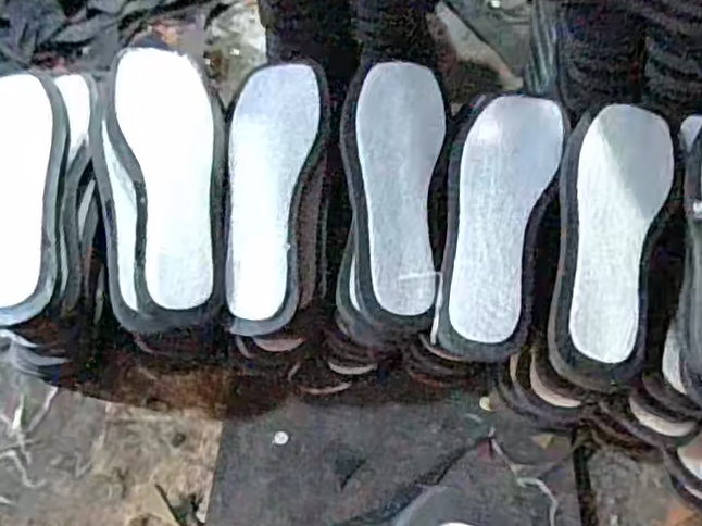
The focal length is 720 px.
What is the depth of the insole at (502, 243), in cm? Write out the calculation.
Endpoints: (519, 94), (467, 359)
Real span ~ 20.6 cm
Span in pixels = sqrt((519 - 467)**2 + (359 - 94)**2) = 270 px
Depth = focal length * real span / span in pixels = 720 * 20.6 / 270 = 54.9 cm
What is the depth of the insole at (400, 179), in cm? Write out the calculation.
Endpoints: (393, 61), (393, 330)
Real span ~ 21.0 cm
Span in pixels = 330 - 61 = 269 px
Depth = focal length * real span / span in pixels = 720 * 21.0 / 269 = 56.2 cm
